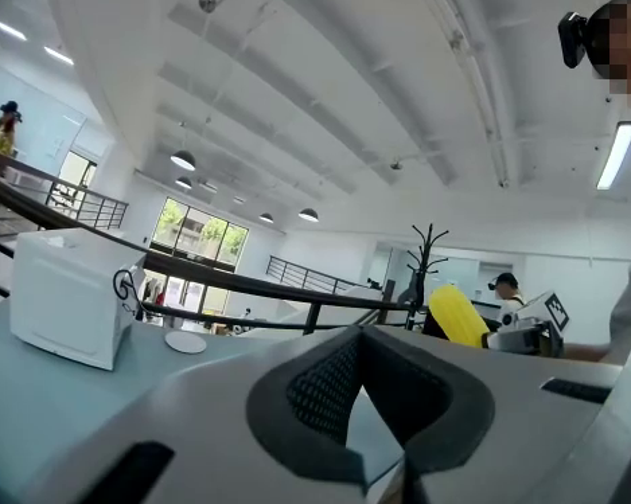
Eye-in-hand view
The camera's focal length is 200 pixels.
Given 2.9 ft, is point (499, 165) nearer the camera than that? (Y/N)

N.

Estimate depth: point (334, 71). Answer in feet. No need to be exact. Reply in plain English.

The range from the camera to point (334, 71) is 7 ft.

Depth-wise, which is further back, point (291, 153) or point (330, 316)? Reply in plain English.

Between point (291, 153) and point (330, 316), the one lying at greater depth is point (291, 153).

Find the distance between point (499, 165) and point (495, 66). Answer in feet. No need to be exact. Reply in plain English.

The segment joining point (499, 165) and point (495, 66) has a length of 6 ft.

Tell me: point (213, 90) or point (495, 66), which is nearer the camera? Reply in plain English.

Between point (213, 90) and point (495, 66), the lens is nearest to point (495, 66).

